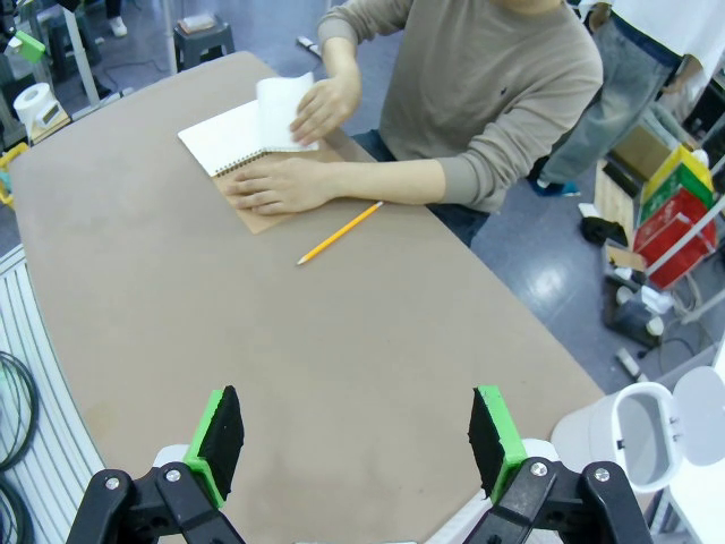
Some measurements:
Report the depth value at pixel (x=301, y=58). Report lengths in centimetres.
Around 225.4 centimetres.

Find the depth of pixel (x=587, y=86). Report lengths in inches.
Around 21.3 inches.

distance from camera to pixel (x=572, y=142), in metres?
Around 1.690 metres.

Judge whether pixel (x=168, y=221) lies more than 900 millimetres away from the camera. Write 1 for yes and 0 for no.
0

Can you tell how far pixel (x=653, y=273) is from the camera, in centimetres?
Around 183.0 centimetres.

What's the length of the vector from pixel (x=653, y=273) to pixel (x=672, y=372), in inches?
Around 26.5 inches.

